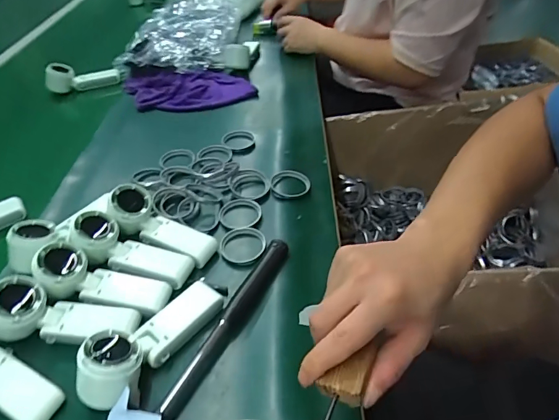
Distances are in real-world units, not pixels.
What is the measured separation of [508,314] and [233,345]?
0.36 meters

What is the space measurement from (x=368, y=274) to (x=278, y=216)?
0.28m

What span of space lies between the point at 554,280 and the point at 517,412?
0.574 feet

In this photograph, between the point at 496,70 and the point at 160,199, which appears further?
the point at 496,70

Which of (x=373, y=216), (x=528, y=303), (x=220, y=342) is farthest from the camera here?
(x=373, y=216)

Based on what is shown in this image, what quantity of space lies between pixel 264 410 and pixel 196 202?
0.977 feet

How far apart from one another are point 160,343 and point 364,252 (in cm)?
23.2

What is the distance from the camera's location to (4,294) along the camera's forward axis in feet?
1.35

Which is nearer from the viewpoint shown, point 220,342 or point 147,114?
point 220,342

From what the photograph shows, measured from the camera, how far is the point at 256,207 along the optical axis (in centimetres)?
58.1

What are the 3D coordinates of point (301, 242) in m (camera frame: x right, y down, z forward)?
(0.027, 0.042, 0.528)

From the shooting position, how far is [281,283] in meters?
0.48

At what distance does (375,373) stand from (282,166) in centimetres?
40.9

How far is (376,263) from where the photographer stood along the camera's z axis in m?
0.30

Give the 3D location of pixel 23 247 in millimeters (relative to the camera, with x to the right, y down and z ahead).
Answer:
(-312, 45, 464)

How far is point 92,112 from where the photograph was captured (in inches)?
39.12

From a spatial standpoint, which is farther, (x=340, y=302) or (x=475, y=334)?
(x=475, y=334)

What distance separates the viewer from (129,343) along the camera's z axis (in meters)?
0.38

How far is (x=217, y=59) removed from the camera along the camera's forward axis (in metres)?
0.86

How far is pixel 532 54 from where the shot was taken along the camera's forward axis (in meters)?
1.62

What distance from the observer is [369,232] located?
947 millimetres

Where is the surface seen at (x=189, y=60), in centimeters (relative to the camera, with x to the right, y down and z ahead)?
(-19.5, -32.3, 85.6)

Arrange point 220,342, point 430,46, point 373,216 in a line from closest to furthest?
1. point 220,342
2. point 430,46
3. point 373,216
